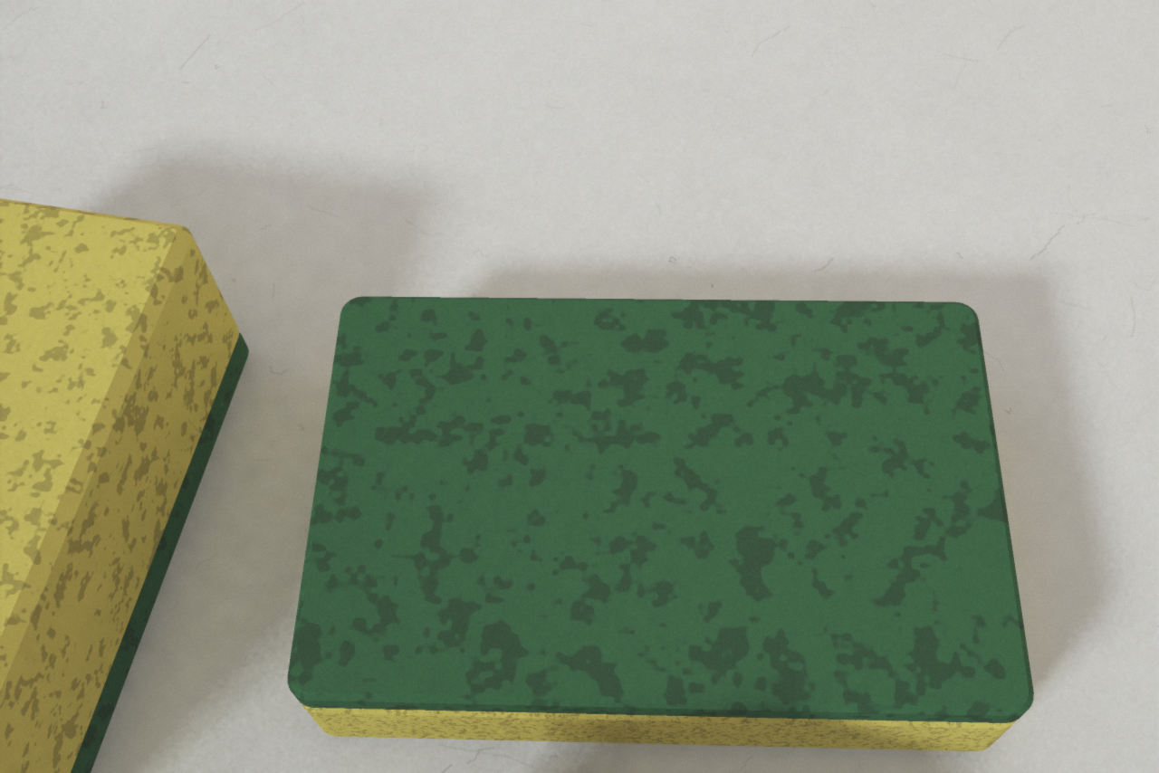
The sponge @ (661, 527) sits 19.6 centimetres from the camera.
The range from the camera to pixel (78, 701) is 19.5 centimetres.
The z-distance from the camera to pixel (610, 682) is 18.4 centimetres.
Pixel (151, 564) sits 21.5 centimetres from the camera.
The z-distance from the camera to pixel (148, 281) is 20.3 centimetres.
